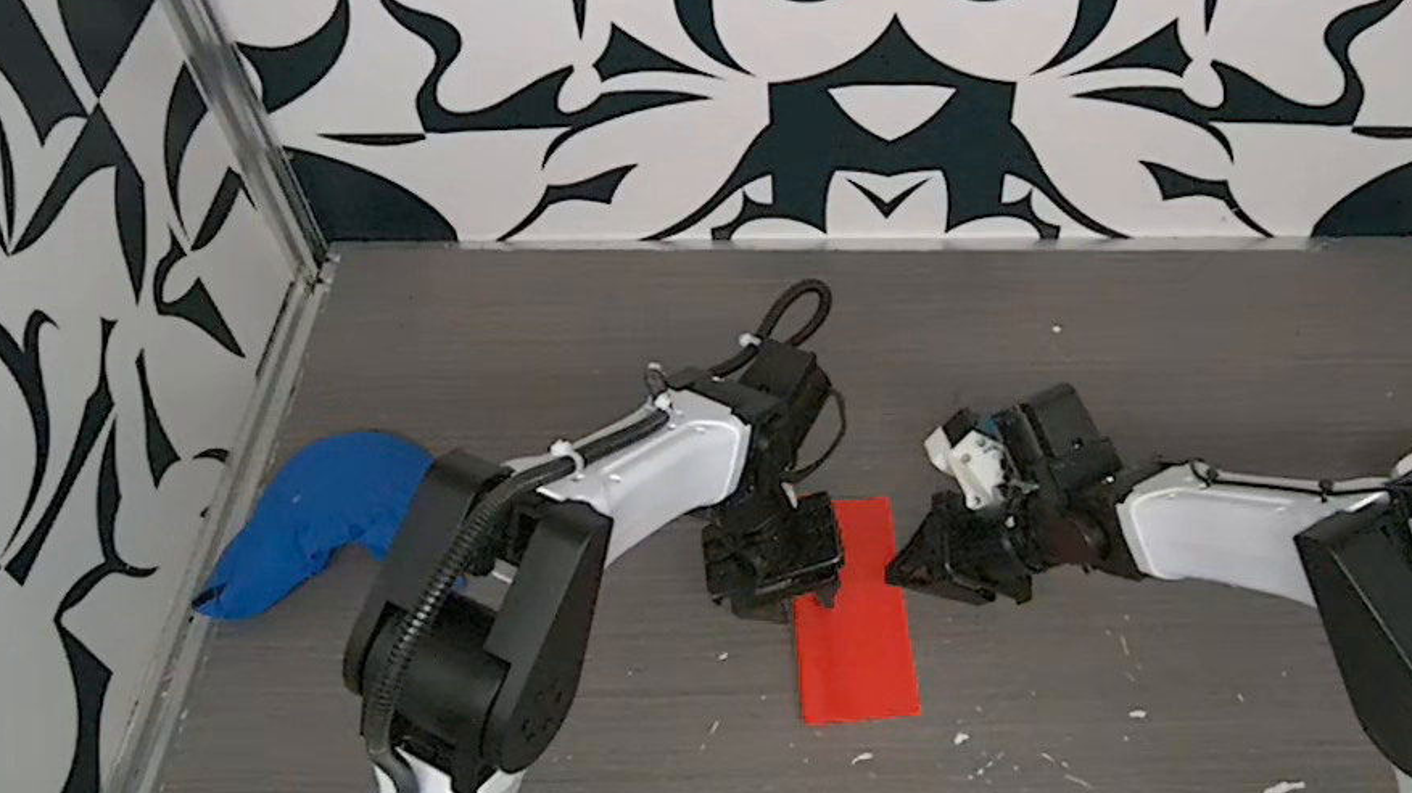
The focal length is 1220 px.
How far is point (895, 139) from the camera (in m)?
1.196
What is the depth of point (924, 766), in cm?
90.3
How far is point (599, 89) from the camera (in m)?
1.145
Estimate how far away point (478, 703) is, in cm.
53.6
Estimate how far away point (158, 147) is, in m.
1.039
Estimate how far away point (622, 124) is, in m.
1.184
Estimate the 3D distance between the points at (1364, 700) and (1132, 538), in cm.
19.4
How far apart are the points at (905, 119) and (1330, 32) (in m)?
0.395
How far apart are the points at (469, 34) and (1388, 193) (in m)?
0.910
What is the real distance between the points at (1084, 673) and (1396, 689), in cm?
41.4
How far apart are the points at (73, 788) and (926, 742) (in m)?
0.635
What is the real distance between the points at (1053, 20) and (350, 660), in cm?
80.8
